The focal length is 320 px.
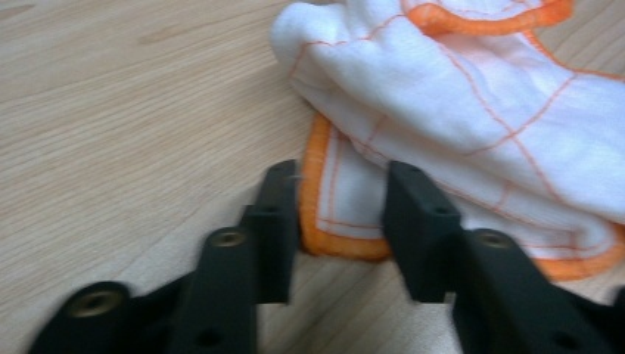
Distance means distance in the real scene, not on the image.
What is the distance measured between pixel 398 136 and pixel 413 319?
0.06 metres

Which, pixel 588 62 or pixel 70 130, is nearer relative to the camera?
pixel 70 130

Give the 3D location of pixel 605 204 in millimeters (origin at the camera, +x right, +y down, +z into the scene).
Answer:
(82, 8, 89)

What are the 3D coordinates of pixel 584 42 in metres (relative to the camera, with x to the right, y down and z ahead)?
(0.137, -0.068, 0.159)

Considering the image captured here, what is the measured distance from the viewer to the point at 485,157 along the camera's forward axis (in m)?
0.09

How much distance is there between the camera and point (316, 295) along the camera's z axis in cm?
9.8

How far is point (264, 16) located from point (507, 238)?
14.6cm

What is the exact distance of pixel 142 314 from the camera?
0.199 feet

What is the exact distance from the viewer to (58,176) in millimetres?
114

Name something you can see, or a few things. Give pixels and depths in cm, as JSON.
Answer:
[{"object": "cloth", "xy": [472, 111], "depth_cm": 9.0}]

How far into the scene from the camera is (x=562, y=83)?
0.347 feet

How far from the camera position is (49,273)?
98 millimetres

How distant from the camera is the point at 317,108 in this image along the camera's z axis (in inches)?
4.74

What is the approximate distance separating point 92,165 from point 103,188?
0.01 m

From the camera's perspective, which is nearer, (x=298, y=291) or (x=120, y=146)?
(x=298, y=291)

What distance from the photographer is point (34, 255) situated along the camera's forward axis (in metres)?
0.10

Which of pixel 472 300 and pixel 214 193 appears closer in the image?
pixel 472 300

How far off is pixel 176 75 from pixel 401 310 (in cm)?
12.8
